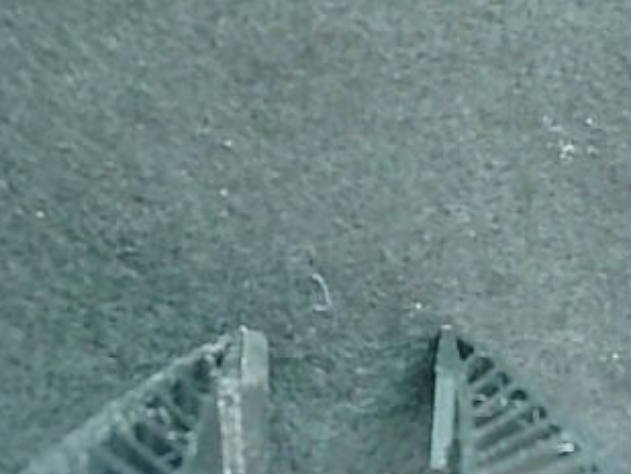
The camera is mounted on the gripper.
the spot at (627, 409) distance to camera: 14.1 cm
the spot at (466, 117) depth value: 13.5 cm
Euclidean distance the spot at (405, 117) to the spot at (307, 407): 4.5 cm
the spot at (366, 425) depth (from camera): 13.8 cm
